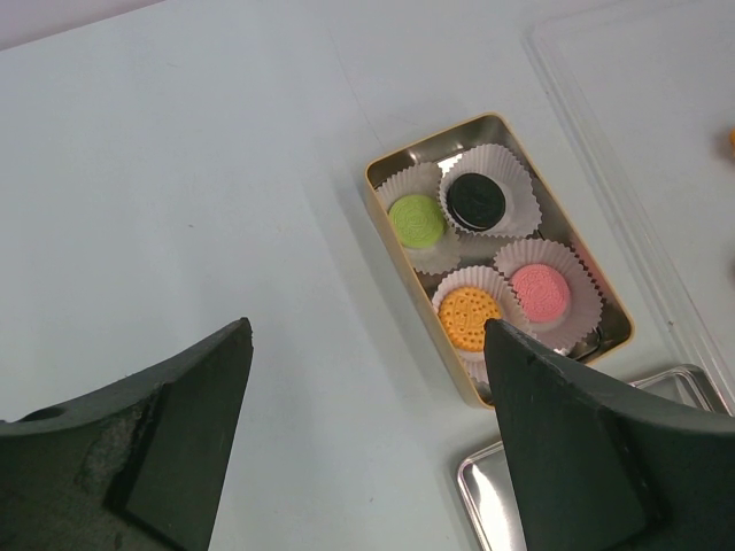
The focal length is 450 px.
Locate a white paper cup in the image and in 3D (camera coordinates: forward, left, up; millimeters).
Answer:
(523, 185), at (335, -113, 70)

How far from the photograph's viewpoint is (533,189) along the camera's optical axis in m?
0.328

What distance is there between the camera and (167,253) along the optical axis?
0.358 meters

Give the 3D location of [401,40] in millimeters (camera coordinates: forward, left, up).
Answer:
(410, -28, 219)

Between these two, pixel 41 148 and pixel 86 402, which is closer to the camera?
pixel 86 402

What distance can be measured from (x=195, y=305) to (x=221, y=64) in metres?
0.224

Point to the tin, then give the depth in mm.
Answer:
(436, 142), 342 mm

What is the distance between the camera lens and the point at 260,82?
1.314 ft

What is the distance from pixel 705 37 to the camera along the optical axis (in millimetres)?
405

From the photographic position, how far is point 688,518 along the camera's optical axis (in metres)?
0.058

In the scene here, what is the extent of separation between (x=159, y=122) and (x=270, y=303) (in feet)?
0.643

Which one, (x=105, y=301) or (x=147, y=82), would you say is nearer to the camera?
(x=105, y=301)

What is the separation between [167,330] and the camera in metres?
0.340

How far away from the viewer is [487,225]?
33.8cm

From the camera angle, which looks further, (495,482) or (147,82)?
(147,82)

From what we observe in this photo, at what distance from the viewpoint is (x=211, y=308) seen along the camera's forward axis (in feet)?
1.131

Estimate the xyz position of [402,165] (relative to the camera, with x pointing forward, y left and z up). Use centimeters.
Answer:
(34.2, -2.4, 8.6)

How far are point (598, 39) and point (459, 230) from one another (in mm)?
241

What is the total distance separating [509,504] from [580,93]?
13.41 inches
